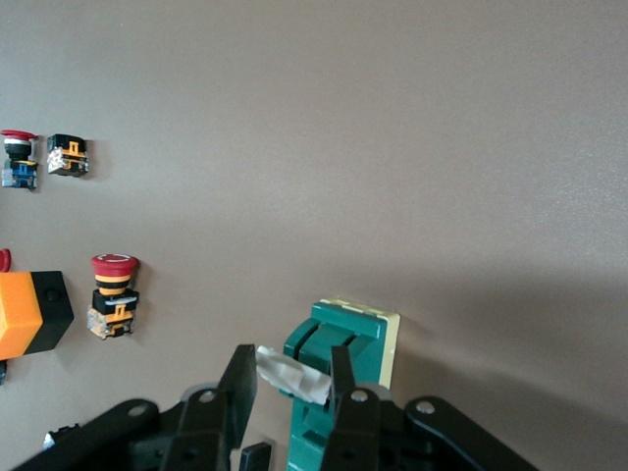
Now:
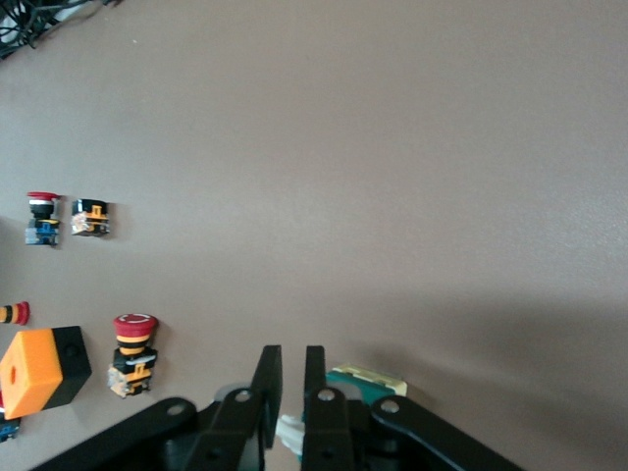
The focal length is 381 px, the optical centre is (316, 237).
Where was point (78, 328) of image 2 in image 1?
[60, 273]
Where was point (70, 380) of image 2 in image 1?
[51, 324]
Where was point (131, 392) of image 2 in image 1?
[112, 333]
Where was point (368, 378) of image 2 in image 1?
[358, 309]
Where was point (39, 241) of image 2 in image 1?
[16, 184]
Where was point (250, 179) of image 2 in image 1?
[236, 103]
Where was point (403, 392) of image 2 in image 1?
[396, 323]
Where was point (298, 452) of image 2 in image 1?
[280, 385]
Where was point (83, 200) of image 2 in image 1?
[59, 135]
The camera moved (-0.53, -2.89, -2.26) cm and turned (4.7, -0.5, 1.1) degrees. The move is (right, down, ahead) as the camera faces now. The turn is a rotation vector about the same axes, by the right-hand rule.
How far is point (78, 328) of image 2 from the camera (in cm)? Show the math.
Same point in image 1: (60, 273)
Lens distortion: small
With the camera's turn undone = (60, 273) rotated by (-4.7, 0.5, -1.1) degrees = (63, 309)
Disparity in y = 309 - 328 = -19 px
Pixels from centre = 309 - 237 = 72 px
Depth = (focal length · move down - pixels from centre · move ahead) / disparity = (381 · (-2.89) - 72 · (-2.26)) / (-19) = (-1101.09 - (-162.72)) / (-19) = -938.37 / (-19) = 49.4 cm
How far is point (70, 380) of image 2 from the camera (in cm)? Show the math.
Same point in image 1: (51, 324)
Lens distortion: small
With the camera's turn undone = (51, 324) rotated by (-4.7, 0.5, -1.1) degrees = (52, 362)
Disparity in x = 52 - 70 = -18 px
Pixels from centre = 52 - 316 = -264 px
Depth = (focal length · move right - pixels from centre · move ahead) / disparity = (381 · (-0.53) - (-264) · (-2.26)) / (-18) = (-201.93 - 596.64) / (-18) = -798.57 / (-18) = 44.4 cm
